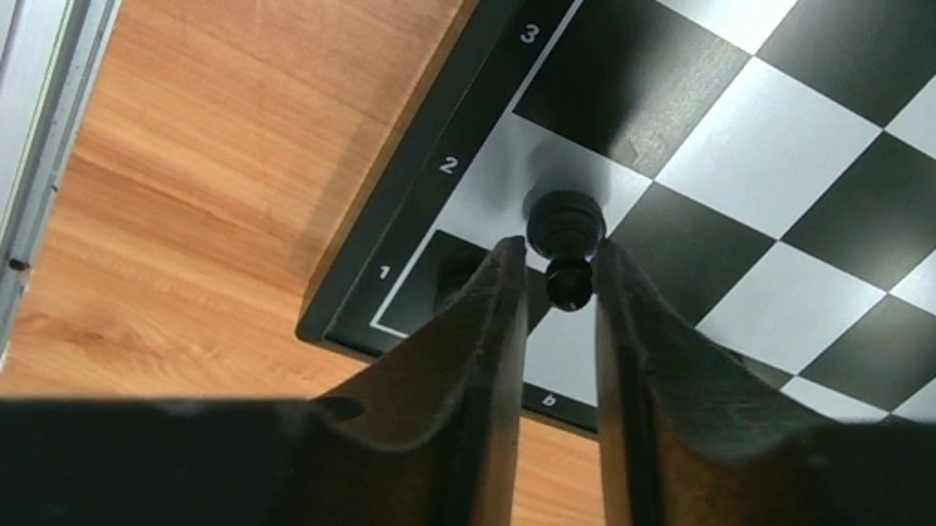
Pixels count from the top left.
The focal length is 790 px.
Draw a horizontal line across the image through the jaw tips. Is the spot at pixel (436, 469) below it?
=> Yes
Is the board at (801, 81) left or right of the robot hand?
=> Right
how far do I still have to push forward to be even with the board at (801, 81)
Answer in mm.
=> Roughly 21 mm
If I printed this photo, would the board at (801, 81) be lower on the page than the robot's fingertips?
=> No
